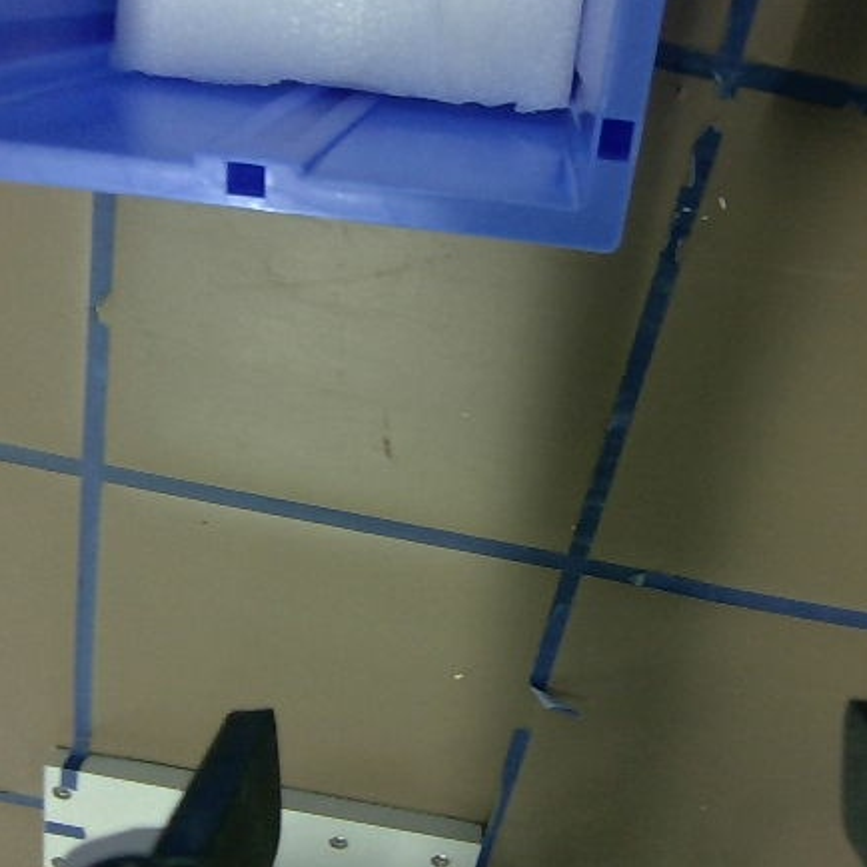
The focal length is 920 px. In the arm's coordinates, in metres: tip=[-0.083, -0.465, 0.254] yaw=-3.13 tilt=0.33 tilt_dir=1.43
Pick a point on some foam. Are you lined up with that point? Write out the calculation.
Foam: at (450, 6)
Going straight down, the gripper lands at: (540, 274)
Gap right in the image ~ -0.034 m
Gap up in the image ~ 0.108 m
Image right, in the arm's axes = (cos(yaw), sin(yaw)) = (cos(-3.13), sin(-3.13)) = (-1.000, -0.012)
Image up, in the arm's axes = (-sin(yaw), cos(yaw)) = (0.012, -1.000)
Move = gap right * image right + gap up * image up = -0.034 * (-1.000, -0.012) + 0.108 * (0.012, -1.000) = (0.035, -0.108) m
Target = tip + move = (-0.083, -0.465) + (0.035, -0.108) = (-0.048, -0.573) m
Length of the move = sqrt(0.035**2 + (-0.108)**2) = 0.114 m
Lined up (within 0.02 m)? 0.114 >= 0.02, so no
